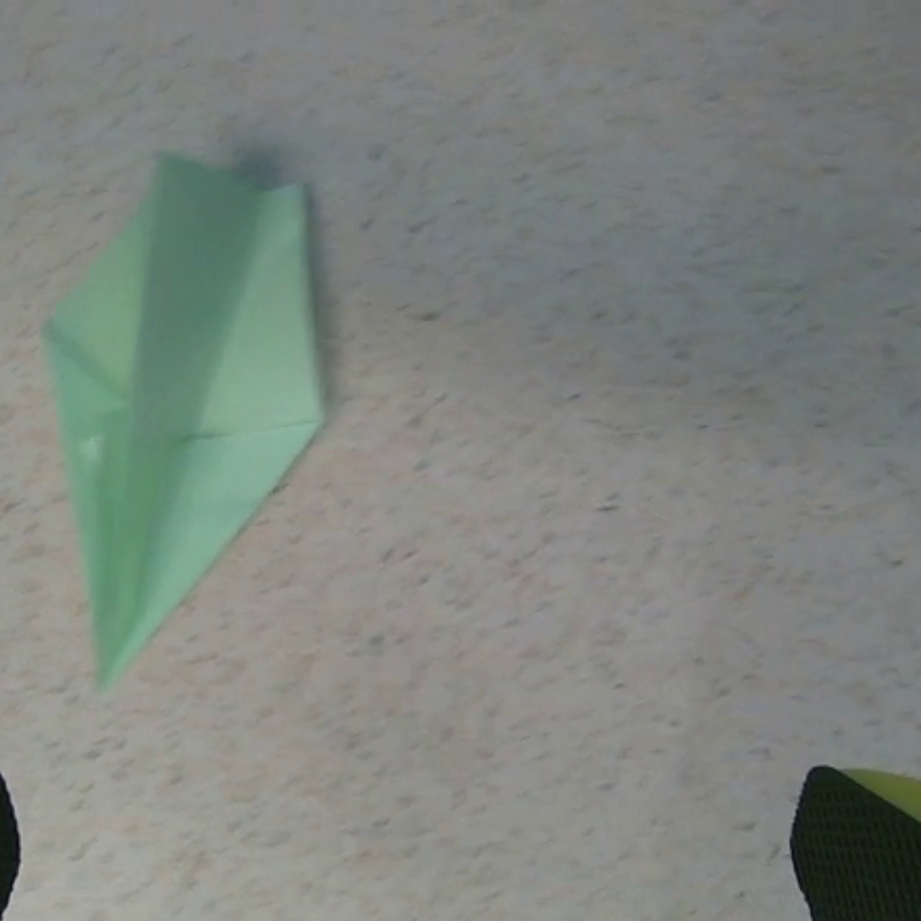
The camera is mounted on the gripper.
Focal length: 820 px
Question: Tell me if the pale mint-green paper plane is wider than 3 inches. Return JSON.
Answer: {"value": true}

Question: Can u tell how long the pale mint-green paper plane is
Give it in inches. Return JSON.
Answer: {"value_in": 6.7}

